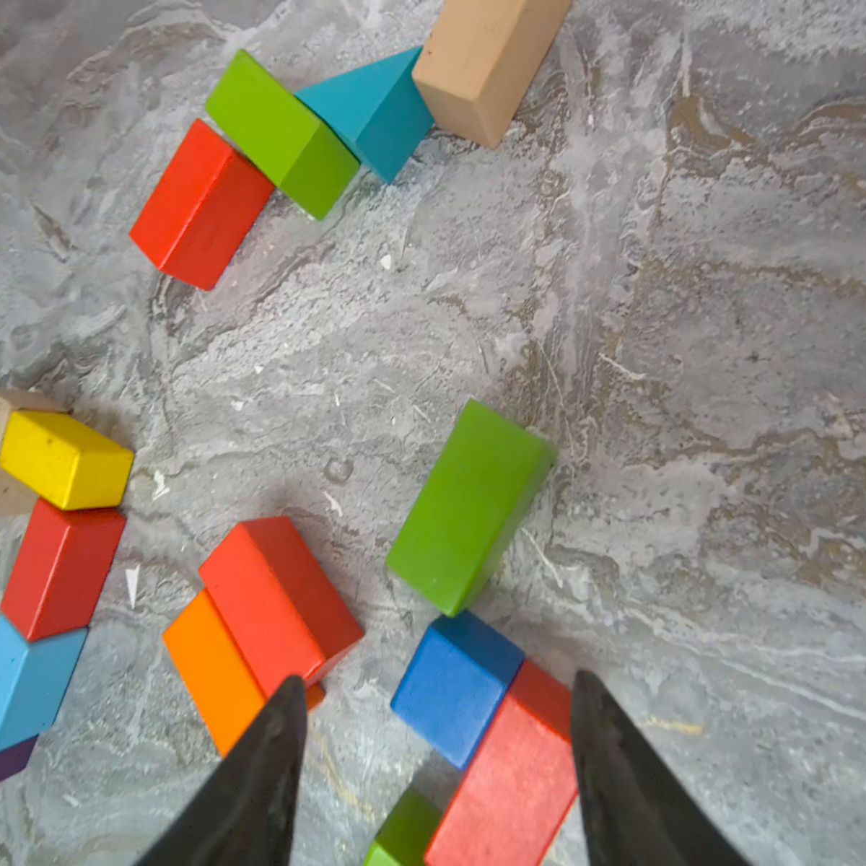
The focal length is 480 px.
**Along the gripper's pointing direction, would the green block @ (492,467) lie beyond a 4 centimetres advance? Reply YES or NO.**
YES.

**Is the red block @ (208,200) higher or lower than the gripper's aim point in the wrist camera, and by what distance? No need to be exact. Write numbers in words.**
Up eight centimetres.

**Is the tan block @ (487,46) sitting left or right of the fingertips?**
Right.

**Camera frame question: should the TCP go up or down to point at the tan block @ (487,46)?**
Up.

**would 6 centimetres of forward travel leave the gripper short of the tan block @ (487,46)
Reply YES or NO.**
YES.

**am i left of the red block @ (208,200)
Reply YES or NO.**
NO.

